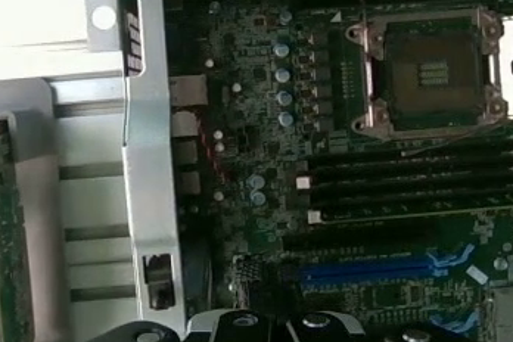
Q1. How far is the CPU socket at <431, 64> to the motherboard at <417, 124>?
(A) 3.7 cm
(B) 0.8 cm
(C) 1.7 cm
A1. (A)

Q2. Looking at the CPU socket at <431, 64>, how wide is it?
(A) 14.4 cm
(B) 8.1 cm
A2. (B)

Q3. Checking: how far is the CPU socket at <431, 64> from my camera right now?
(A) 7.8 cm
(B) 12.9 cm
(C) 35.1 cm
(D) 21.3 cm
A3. (C)

